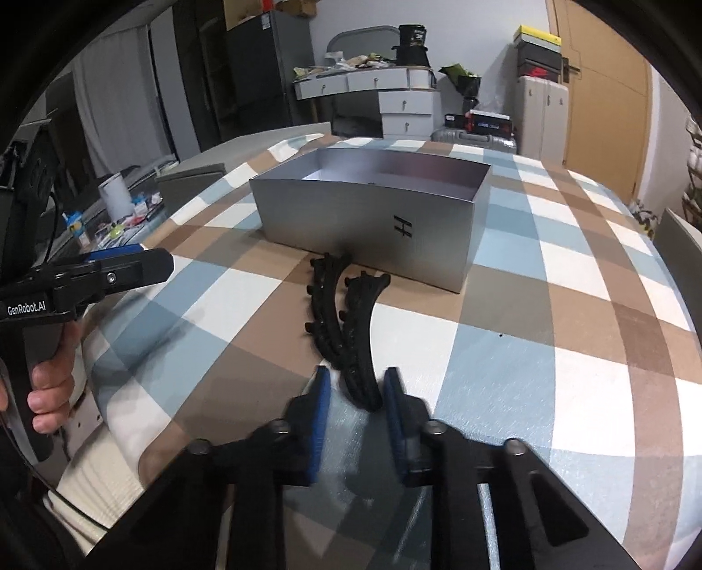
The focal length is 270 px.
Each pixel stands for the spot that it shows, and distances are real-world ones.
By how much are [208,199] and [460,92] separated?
1.83 metres

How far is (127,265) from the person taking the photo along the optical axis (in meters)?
0.10

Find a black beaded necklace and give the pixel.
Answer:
(346, 324)

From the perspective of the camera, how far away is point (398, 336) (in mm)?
150

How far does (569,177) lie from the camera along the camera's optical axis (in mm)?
351

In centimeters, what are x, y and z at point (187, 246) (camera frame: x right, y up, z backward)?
(-20.4, 7.0, -27.0)

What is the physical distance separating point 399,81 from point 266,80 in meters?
1.00

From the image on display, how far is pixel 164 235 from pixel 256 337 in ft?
0.96

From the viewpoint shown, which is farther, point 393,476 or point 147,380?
point 147,380

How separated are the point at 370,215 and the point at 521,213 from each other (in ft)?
0.63

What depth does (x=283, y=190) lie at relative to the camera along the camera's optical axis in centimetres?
18.9

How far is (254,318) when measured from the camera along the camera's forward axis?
0.17 meters

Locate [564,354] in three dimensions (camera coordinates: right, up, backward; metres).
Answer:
(0.121, -0.030, -0.124)

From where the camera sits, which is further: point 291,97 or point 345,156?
point 291,97

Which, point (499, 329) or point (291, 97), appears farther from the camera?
point (291, 97)

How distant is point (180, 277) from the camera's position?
22.4cm

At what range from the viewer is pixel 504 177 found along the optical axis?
12.96 inches

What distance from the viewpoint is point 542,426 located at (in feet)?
0.33
